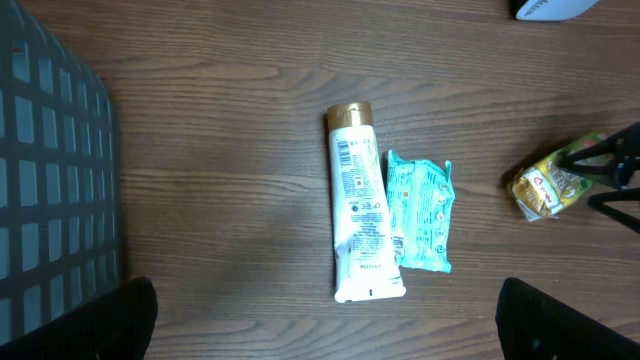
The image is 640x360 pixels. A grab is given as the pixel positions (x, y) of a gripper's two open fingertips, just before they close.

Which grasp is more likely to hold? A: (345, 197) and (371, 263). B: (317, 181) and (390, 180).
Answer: B

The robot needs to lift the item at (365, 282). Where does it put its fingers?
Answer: [[323, 206], [388, 198]]

